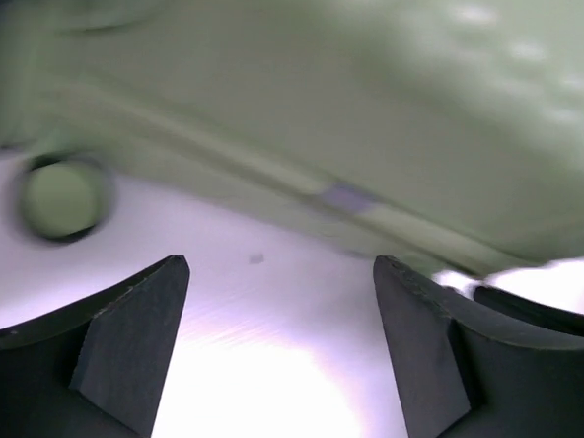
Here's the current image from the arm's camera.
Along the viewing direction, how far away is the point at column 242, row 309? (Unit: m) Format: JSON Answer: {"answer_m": 0.327}
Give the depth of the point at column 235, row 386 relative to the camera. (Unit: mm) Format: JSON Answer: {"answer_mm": 311}
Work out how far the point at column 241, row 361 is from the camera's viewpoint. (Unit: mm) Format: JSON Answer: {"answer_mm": 317}
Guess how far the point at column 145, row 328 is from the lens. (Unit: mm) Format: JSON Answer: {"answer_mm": 109}
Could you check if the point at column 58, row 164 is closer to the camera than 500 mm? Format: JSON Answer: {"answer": true}
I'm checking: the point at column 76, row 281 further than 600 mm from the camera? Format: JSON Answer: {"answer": false}
